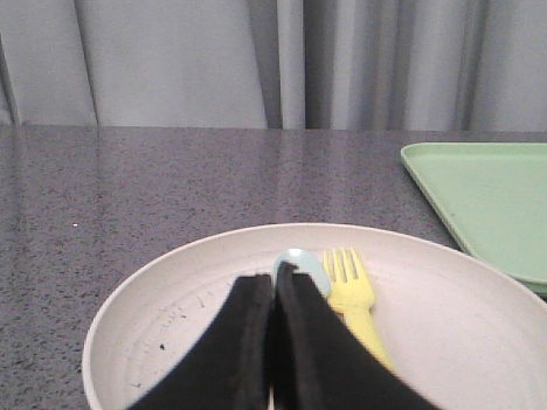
Input: Determine whether the spot at column 229, row 144 is positioned at a distance of less than 27 centimeters from the camera. Yes or no?
Output: No
Input: Which is closer to where the photo was taken from, the spot at column 451, row 304 or the spot at column 344, row 44?
Output: spot at column 451, row 304
Input: Tell me how far into the scene the spot at column 61, row 65 sits, measured from the camera. (in centimeters) No need to be exact. Just the number.
Output: 62
Input: Could you tell me how far apart the spot at column 344, row 44 and the spot at column 170, row 340 really are (centimeters)? No need to be exact. Just the number.
Output: 43
Input: The spot at column 290, row 355 is how far from the camera (centimeters)? No need to be exact. Just the number.
Output: 9
Input: Camera distance of the spot at column 66, row 307 (centimeters)? No need to be exact. Just the number.
Output: 30
Input: depth from camera for the spot at column 170, row 340
(in centimeters) No need to be exact. Just the number.
Output: 27
Input: how far is it the spot at column 290, row 355 to the spot at column 451, row 304
(in centimeters) No need to be exact. Just the number.
Output: 22
